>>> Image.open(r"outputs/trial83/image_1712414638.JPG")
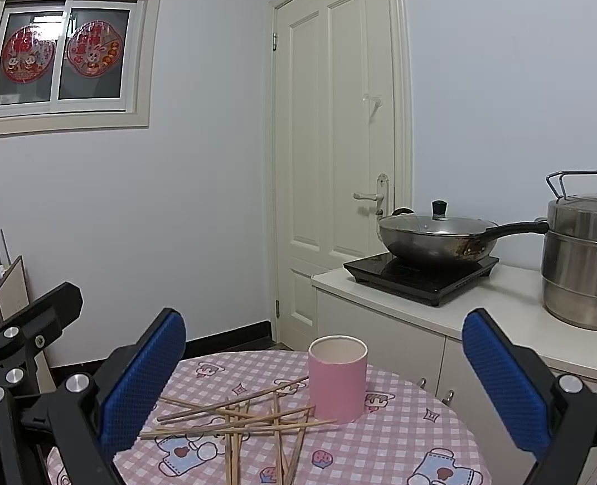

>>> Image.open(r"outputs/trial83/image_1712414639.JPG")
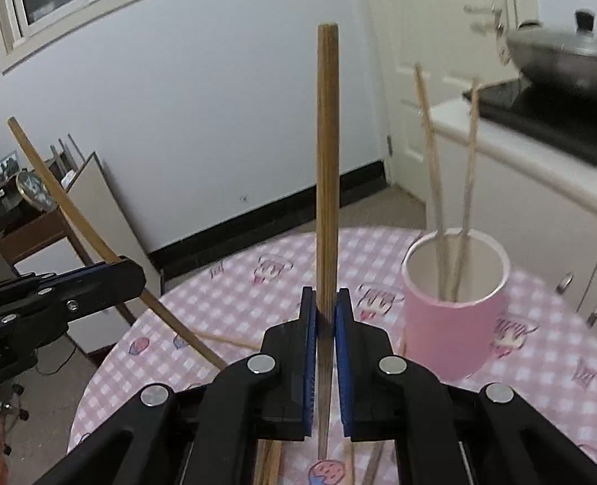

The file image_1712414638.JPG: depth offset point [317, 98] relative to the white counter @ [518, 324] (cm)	97
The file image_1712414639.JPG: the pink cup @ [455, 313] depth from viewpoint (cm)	21
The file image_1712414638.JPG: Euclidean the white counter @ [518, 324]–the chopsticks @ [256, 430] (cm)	49
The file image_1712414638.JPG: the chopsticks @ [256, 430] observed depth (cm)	42
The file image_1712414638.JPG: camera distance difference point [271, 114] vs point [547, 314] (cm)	128
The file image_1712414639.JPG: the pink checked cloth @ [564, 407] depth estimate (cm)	20
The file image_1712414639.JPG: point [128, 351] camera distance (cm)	38
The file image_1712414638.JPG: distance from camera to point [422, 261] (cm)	76
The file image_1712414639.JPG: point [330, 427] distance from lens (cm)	26
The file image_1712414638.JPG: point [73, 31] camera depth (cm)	126
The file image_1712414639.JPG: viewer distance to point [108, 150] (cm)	137
